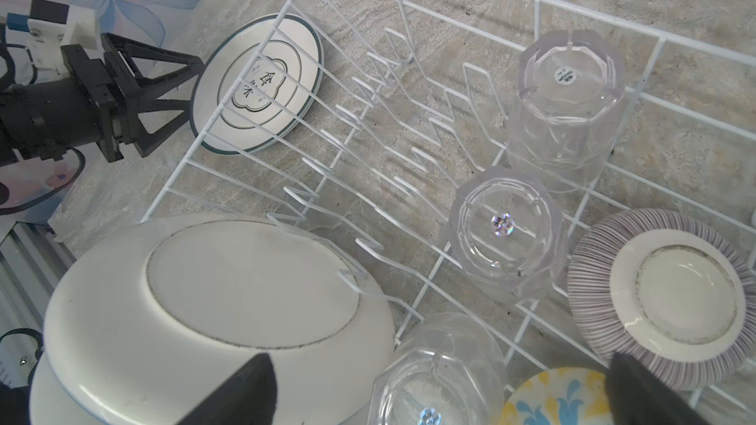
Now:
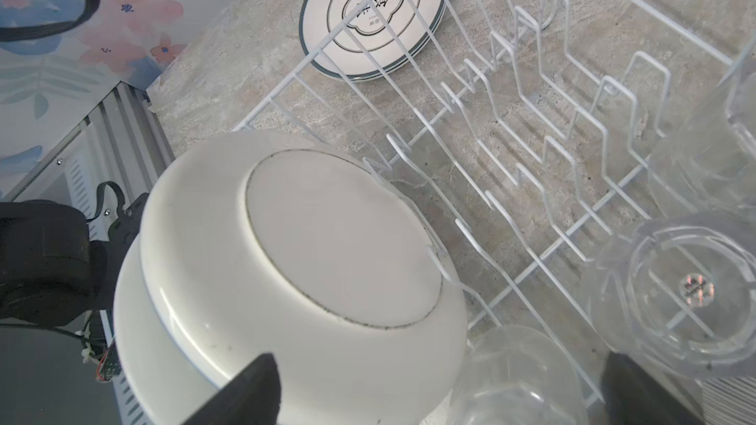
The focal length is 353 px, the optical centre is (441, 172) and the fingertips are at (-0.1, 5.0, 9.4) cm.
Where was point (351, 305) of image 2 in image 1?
[267, 335]
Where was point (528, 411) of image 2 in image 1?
[431, 368]
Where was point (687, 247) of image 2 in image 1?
[487, 196]
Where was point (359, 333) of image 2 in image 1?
[277, 355]
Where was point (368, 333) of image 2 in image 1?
[286, 353]
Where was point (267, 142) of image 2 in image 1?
[167, 225]
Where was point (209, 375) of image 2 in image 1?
out of view
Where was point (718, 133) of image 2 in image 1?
[523, 108]
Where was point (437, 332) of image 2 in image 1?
[359, 336]
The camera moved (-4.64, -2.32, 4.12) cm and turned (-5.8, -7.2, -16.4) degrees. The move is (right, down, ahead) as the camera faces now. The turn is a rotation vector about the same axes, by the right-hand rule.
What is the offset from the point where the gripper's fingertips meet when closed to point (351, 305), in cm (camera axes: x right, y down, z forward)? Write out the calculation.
Match in image 1: (267, 335)
Lens distortion: small
Corrected for the turn = (267, 335) rotated by (5.8, 7.2, 16.4) degrees = (293, 242)
Parallax in y = 242 - 305 = -63 px
Pixels from centre = 242 - 172 = 70 px
Depth = (focal length · move down - pixels from centre · move ahead) / parallax = (353 · (-2.32) - 70 · 4.12) / (-63) = (-818.96 - 288.4) / (-63) = -1107.36 / (-63) = 17.6 cm
Right of the camera ≈ -4.5 cm
Down from the camera ≈ 6.2 cm
From the fingertips = (right, down, depth) - fingertips = (-4.5, 6.2, 17.6) - (-0.1, 5.0, 9.4) = (-4.4, 1.2, 8.2) cm
Between the fingers? no
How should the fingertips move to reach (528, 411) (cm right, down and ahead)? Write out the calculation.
Match in image 1: (431, 368)
Lens distortion: small
Corrected for the turn = (431, 368) rotated by (5.8, 7.2, 16.4) degrees = (427, 319)
Parallax in x = 427 - 528 = -101 px
Pixels from centre = 427 - 441 = -14 px
Depth = (focal length · move right - pixels from centre · move ahead) / parallax = (353 · (-4.64) - (-14) · 4.12) / (-101) = (-1637.92 - (-57.68)) / (-101) = -1580.24 / (-101) = 15.6 cm
Right of the camera ≈ 3.9 cm
Down from the camera ≈ 9.9 cm
From the fingertips = (right, down, depth) - fingertips = (3.9, 9.9, 15.6) - (-0.1, 5.0, 9.4) = (4.0, 4.9, 6.2) cm
Between the fingers? no
